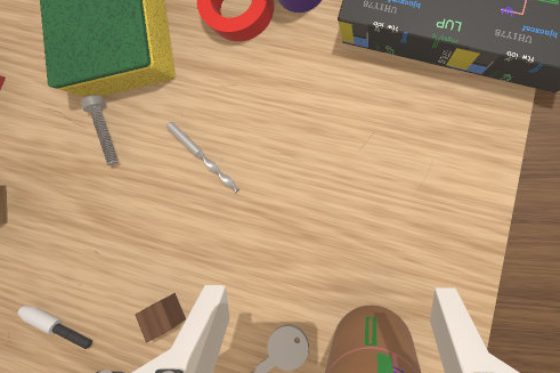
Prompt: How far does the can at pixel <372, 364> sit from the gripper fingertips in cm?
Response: 7 centimetres in a straight line.

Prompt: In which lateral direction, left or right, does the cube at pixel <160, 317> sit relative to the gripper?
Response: That's left.

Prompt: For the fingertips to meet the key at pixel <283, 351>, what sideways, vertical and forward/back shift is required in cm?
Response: The key at pixel <283, 351> is 3 centimetres to the left, 13 centimetres down and 9 centimetres forward.

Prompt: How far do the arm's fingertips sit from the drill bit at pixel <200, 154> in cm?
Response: I'd put it at 18 centimetres.

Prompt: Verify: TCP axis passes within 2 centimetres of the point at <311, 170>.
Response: no

